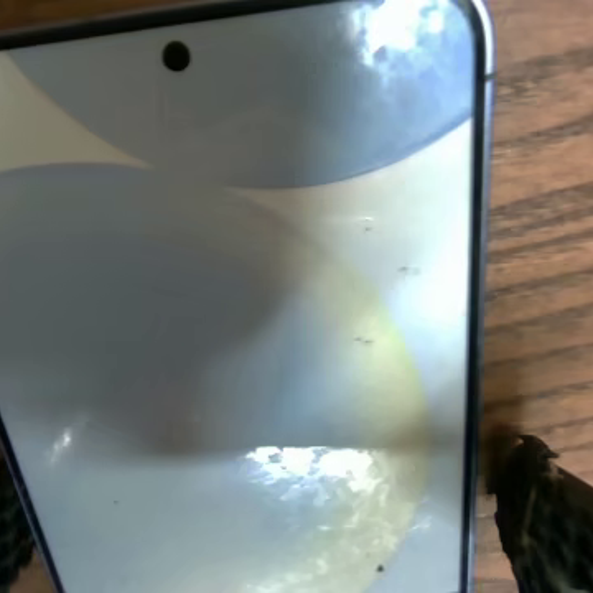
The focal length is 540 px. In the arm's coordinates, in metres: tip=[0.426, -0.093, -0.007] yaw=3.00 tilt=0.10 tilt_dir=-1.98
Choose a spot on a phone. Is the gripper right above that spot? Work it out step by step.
Phone: at (193, 170)
Spot straight below the gripper: (243, 486)
Gap right in the image ≈ -0.007 m
Gap up in the image ≈ 0.056 m
Image right, in the arm's axes = (cos(yaw), sin(yaw)) = (cos(3.00), sin(3.00)) = (-0.990, 0.141)
Image up, in the arm's axes = (-sin(yaw), cos(yaw)) = (-0.141, -0.990)
Move = gap right × image right + gap up × image up = -0.007 × (-0.990, 0.141) + 0.056 × (-0.141, -0.990) = (-0.001, -0.056) m
Target = tip + move = (0.426, -0.093) + (-0.001, -0.056) = (0.425, -0.149) m
Distance to move = √((-0.001)² + (-0.056)²) = 0.056 m
Lined up (within 0.02 m)? 0.056 ≥ 0.02, so no
